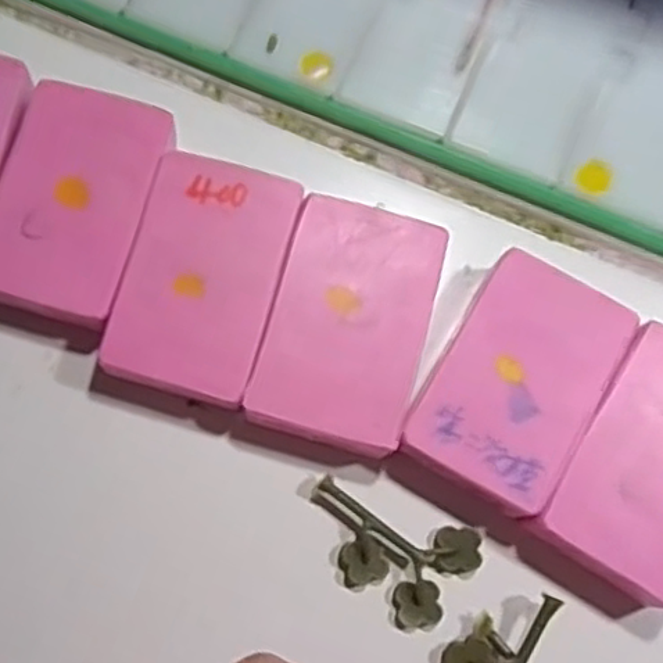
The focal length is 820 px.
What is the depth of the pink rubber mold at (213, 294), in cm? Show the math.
Opposite edges: (235, 164), (166, 391)
Physical size ≈ 7.1 cm
Size in pixels = √((235 − 166)² + (391 − 164)²) = 237 px
Distance = focal length × physical size ÷ size in pixels = 820 × 7.1 ÷ 237 = 24.6 cm
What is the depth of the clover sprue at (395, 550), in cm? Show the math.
Opposite edges: (310, 500), (481, 564)
Physical size ≈ 5.3 cm
Size in pixels = √((481 − 310)² + (564 − 500)²) = 183 px
Distance = focal length × physical size ÷ size in pixels = 820 × 5.3 ÷ 183 = 23.7 cm
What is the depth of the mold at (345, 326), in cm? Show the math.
Opposite edges: (380, 208), (314, 441)
Physical size ≈ 7.2 cm
Size in pixels = √((380 − 314)² + (441 − 208)²) = 242 px
Distance = focal length × physical size ÷ size in pixels = 820 × 7.2 ÷ 242 = 24.4 cm
